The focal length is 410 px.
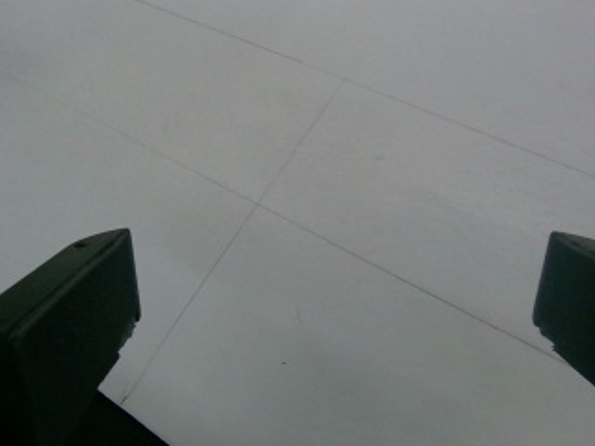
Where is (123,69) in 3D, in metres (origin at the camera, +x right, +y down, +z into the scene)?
(-0.108, -0.095, 0.249)

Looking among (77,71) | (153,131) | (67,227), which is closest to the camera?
(67,227)

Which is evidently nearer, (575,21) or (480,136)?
(480,136)

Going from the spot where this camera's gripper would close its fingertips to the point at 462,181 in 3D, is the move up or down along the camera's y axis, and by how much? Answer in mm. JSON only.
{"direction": "up", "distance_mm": 27}

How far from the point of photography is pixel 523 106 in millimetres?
217

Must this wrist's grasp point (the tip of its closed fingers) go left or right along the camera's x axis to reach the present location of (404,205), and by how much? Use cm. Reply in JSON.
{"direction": "right", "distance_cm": 4.4}

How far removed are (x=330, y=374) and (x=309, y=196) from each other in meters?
0.085

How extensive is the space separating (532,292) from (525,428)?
5.6 centimetres

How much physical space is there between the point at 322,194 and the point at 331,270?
0.132 ft

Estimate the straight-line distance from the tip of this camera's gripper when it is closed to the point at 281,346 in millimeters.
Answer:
82

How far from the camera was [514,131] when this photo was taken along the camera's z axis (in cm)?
21.2

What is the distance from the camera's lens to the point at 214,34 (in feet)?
0.839

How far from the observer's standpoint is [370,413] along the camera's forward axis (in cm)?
16.4

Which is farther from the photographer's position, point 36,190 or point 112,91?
point 112,91

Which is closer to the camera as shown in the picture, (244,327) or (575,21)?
(244,327)

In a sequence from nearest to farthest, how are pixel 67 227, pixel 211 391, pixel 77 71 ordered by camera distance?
pixel 211 391 < pixel 67 227 < pixel 77 71

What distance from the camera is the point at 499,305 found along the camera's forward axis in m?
0.177

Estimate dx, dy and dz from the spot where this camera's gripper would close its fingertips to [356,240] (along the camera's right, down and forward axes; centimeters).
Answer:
(1.9, 0.2, 8.1)

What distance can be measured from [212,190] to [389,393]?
0.418 feet

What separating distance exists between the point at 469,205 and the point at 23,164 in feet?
0.791

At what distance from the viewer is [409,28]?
0.806 ft

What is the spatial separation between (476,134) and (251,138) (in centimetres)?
12.0

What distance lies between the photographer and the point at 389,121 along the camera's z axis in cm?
22.0

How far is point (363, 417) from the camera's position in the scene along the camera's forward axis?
163 millimetres

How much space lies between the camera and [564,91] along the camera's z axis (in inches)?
8.63

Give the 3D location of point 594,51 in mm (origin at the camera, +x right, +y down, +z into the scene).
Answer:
(169, -98, 229)

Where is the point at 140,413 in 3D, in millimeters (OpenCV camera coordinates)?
(-66, 80, 170)
